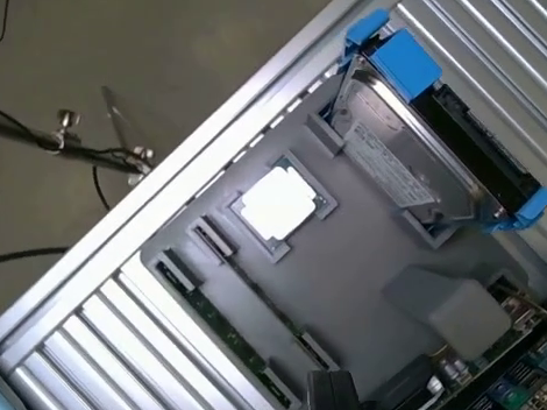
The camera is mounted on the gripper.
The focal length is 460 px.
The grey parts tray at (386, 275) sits 338 millimeters from the camera.
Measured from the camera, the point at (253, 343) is 341 millimeters away.
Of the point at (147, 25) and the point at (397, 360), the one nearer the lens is the point at (397, 360).
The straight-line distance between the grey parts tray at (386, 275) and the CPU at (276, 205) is 98 millimeters.
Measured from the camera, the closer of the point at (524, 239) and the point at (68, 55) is the point at (524, 239).
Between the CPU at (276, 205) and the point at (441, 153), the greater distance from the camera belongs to the CPU at (276, 205).
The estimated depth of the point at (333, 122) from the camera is 302 millimeters.
